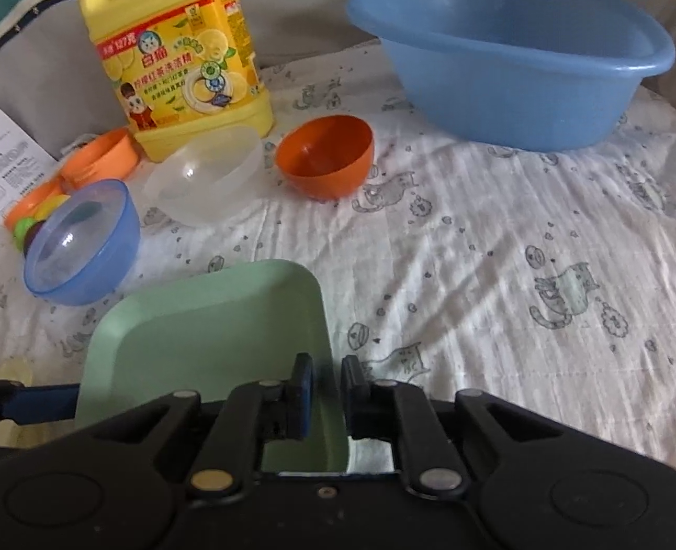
* **distance between the pale green square plate at 205,339 and the large blue basin at 509,52:** 22.0 centimeters
* **distance between the yellow detergent jug at 176,46 and the orange bowl at 326,155:** 16.8 centimeters
* **distance between the point at 370,419 and the point at 517,367:** 9.1 centimeters
* **distance between the point at 422,430 and the point at 116,73:** 38.7 centimeters
* **distance between the point at 417,298 and the point at 388,130:** 16.7 centimeters
